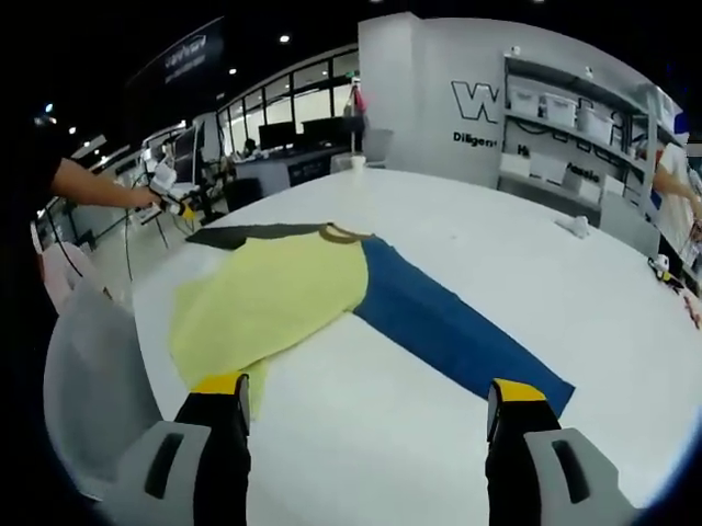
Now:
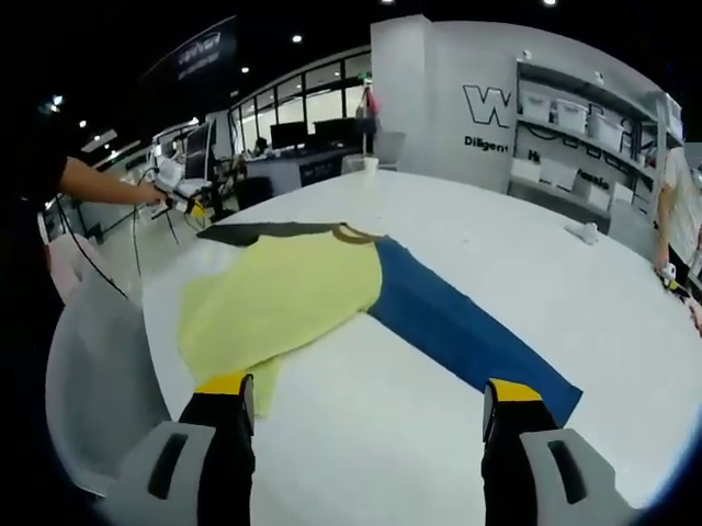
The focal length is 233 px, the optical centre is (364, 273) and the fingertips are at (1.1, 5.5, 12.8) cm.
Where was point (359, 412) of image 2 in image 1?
[347, 413]
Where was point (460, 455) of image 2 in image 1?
[452, 453]
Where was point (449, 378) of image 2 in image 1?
[436, 377]
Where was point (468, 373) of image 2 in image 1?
[456, 371]
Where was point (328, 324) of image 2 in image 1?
[315, 325]
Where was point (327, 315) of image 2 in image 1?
[313, 315]
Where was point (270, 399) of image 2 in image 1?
[260, 401]
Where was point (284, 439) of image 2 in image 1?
[276, 441]
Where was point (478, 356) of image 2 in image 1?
[466, 353]
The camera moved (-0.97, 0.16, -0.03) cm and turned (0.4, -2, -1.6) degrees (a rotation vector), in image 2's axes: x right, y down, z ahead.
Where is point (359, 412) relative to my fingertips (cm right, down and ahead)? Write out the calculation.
In image 1: (347, 413)
Lens distortion: too large to triangulate
Estimated depth ≈ 20.2 cm
Right of the camera ≈ -0.5 cm
Down from the camera ≈ 13.8 cm
From the fingertips = (right, down, depth) - fingertips = (-0.5, 13.8, 20.2) - (1.1, 5.5, 12.8) = (-1.6, 8.3, 7.4) cm
Between the fingers? no
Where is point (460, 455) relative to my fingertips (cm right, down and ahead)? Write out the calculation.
In image 1: (452, 453)
Lens distortion: too large to triangulate
Estimated depth ≈ 15.3 cm
Right of the camera ≈ 8.9 cm
Down from the camera ≈ 16.9 cm
From the fingertips = (right, down, depth) - fingertips = (8.9, 16.9, 15.3) - (1.1, 5.5, 12.8) = (7.8, 11.4, 2.5) cm
Between the fingers? no
